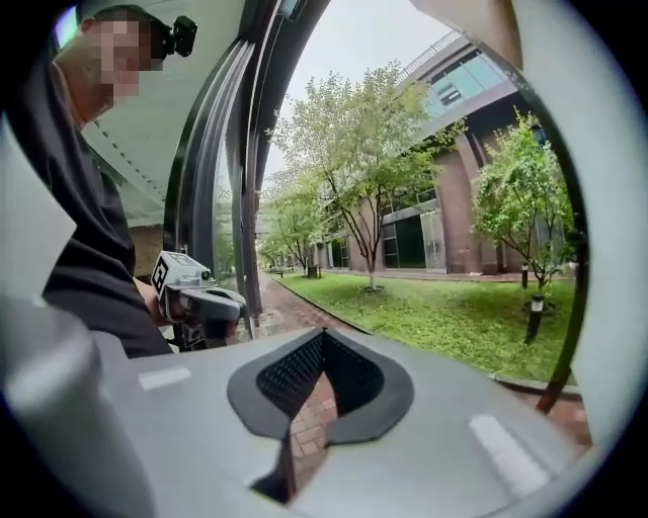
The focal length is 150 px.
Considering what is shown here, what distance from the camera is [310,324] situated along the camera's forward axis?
2794 millimetres

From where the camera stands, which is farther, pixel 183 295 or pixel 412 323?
pixel 412 323

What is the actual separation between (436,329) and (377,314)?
1155 millimetres

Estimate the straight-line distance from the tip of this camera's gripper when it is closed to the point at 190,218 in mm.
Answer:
453

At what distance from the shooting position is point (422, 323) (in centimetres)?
202.5

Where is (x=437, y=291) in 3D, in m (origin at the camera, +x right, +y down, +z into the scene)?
(2.884, 0.923, 3.296)

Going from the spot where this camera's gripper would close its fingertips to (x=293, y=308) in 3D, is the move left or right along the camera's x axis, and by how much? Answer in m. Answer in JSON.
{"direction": "left", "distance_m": 0.804}

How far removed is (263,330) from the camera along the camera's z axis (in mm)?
2600

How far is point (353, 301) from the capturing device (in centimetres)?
366.2

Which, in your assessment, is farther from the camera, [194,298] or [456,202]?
[456,202]

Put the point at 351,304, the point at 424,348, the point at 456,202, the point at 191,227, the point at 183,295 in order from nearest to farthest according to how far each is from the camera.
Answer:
the point at 183,295, the point at 191,227, the point at 424,348, the point at 351,304, the point at 456,202

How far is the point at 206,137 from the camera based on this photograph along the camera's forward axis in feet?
1.13

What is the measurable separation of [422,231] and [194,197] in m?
7.62

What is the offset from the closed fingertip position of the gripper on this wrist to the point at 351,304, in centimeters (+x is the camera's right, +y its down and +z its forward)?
(67.8, 111.6, 344.3)

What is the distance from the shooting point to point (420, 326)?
6.395ft

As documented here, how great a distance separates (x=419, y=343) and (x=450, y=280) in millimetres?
3834

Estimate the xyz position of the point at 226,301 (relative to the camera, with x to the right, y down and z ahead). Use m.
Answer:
(-0.137, 0.065, 0.189)

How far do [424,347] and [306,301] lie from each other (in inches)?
131.51

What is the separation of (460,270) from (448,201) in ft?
8.98

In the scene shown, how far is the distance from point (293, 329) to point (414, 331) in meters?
2.03

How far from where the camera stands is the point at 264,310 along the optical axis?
12.308ft

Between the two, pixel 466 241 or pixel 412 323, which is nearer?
pixel 412 323

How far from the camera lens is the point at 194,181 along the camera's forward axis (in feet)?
1.10

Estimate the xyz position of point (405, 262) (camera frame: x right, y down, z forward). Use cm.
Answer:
(409.8, 35.4, 714.8)

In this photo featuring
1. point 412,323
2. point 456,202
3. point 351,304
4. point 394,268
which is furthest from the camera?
point 394,268

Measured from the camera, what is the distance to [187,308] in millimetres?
172

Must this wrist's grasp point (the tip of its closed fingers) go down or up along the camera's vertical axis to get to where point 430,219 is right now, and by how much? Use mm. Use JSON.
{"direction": "up", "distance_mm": 1628}
